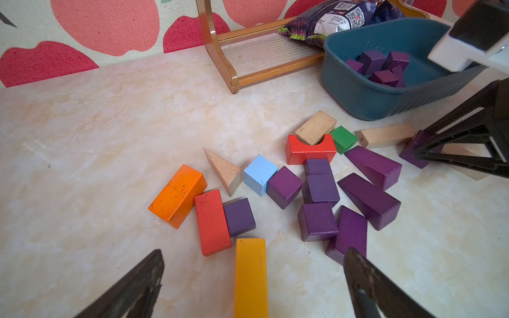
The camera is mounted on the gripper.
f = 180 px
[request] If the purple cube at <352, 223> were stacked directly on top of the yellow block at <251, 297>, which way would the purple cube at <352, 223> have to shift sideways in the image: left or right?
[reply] left
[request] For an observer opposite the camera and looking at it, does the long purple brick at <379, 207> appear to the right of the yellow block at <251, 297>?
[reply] no
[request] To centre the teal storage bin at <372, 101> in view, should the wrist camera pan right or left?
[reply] right
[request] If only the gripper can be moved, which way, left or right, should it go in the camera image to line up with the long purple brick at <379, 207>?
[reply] right
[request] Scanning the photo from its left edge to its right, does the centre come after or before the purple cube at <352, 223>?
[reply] before
